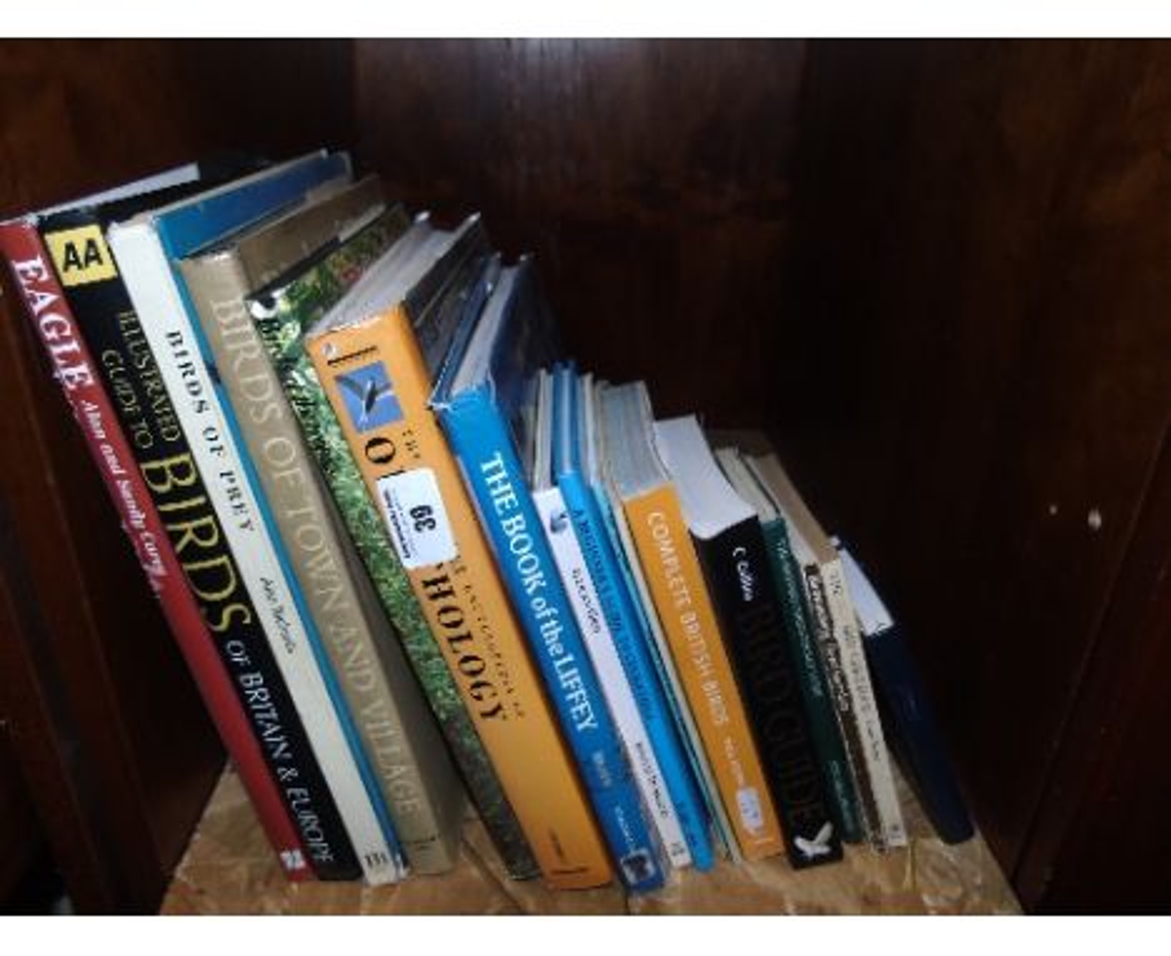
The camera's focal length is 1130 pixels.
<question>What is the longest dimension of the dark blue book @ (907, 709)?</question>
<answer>14.7 centimeters</answer>
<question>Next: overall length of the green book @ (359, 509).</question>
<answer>25.9 centimeters</answer>
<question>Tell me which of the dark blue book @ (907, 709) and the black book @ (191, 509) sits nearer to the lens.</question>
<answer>the black book</answer>
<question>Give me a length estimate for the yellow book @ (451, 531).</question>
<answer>26.0 centimeters</answer>
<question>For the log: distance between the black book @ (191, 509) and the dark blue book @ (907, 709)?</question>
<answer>32.4 centimeters</answer>
